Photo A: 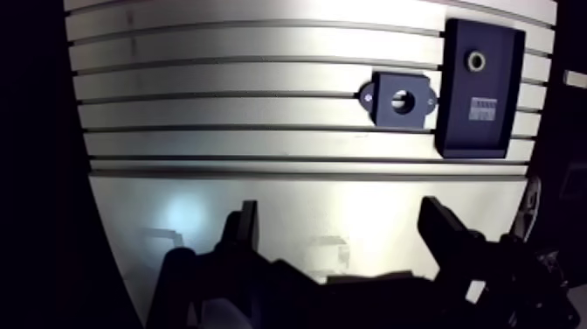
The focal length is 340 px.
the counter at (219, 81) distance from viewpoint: 459 millimeters
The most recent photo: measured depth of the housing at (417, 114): 443 millimeters
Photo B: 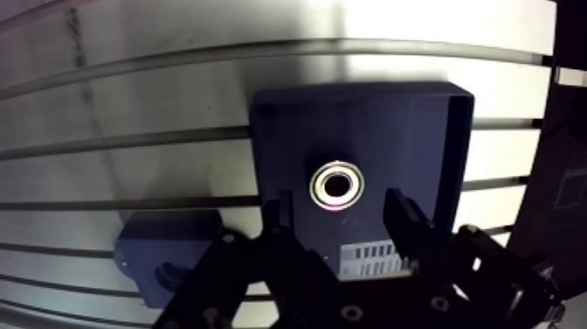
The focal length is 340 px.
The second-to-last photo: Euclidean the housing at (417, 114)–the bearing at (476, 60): 130 millimeters
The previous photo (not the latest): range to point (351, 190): 521 millimeters
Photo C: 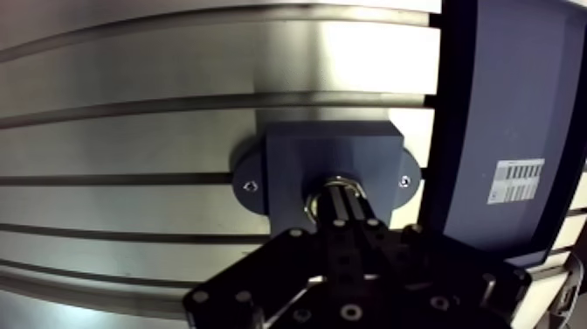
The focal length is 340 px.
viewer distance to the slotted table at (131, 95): 184 millimeters
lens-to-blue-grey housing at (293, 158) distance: 177 millimeters
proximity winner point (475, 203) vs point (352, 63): point (352, 63)
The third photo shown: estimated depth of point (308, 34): 171 millimeters
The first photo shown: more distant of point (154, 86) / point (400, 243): point (400, 243)
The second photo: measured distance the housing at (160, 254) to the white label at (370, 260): 156 millimeters
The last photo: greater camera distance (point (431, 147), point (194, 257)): point (194, 257)
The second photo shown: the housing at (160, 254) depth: 218 millimeters
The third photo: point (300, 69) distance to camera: 180 millimeters
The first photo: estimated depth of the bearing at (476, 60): 417 millimeters
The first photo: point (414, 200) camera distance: 526 millimeters
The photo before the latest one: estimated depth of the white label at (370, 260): 247 millimeters
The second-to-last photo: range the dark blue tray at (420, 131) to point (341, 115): 54 millimeters
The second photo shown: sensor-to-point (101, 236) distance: 243 millimeters
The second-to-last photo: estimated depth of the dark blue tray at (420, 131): 198 millimeters
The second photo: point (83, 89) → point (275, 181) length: 142 millimeters
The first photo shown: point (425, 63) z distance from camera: 442 millimeters
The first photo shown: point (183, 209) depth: 543 millimeters
